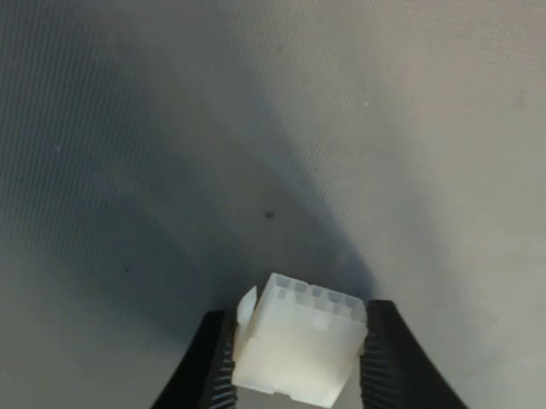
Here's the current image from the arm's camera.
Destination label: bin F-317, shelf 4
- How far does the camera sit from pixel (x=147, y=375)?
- about 13.0 cm
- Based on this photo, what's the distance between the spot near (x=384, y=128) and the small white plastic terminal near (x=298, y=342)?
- about 5.0 cm
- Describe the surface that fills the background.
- Plain grey, finely textured surface
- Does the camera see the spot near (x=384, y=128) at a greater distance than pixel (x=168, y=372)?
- no
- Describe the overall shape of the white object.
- Roughly rectangular block
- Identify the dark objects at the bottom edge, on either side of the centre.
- They are the two black fingers of a gripper.
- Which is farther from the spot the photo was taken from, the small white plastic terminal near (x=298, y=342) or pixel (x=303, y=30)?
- the small white plastic terminal near (x=298, y=342)
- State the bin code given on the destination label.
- F-317
